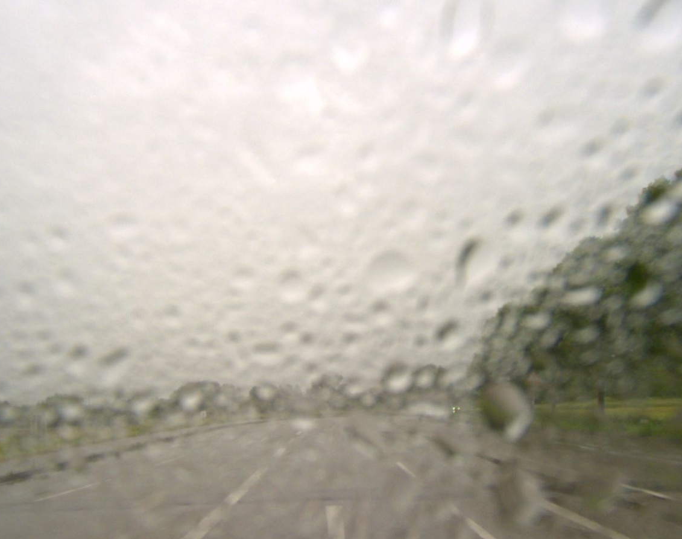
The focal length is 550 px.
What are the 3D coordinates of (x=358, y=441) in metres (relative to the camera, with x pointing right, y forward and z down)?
(0.73, 22.03, 7.12)

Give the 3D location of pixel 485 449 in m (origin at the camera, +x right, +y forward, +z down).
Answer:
(4.66, 17.09, 5.75)

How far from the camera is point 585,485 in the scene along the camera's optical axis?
970 cm

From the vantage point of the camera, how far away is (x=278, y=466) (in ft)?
45.5

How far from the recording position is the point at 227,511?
26.4 ft

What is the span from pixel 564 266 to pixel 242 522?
3406 cm

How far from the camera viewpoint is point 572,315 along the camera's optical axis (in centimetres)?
2960

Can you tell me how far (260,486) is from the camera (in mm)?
10654

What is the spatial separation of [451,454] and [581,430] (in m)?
12.0

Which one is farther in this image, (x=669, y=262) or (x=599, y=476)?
(x=669, y=262)

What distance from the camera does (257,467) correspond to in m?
13.9

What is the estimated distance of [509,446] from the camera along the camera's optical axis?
61.1ft

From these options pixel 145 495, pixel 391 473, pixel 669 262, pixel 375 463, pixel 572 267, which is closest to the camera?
pixel 145 495

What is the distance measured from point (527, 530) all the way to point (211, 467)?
10146mm

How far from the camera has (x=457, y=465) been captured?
13148 millimetres

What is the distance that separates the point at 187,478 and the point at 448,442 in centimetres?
1144

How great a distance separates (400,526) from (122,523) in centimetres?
422

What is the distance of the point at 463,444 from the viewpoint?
63.1 ft

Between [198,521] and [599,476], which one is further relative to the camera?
[599,476]

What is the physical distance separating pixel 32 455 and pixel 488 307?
26.4 metres

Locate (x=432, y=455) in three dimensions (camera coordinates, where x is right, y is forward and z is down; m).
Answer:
(2.71, 15.64, 5.47)

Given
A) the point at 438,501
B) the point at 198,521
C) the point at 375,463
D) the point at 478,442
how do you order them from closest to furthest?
1. the point at 198,521
2. the point at 438,501
3. the point at 375,463
4. the point at 478,442

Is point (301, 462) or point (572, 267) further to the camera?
point (572, 267)
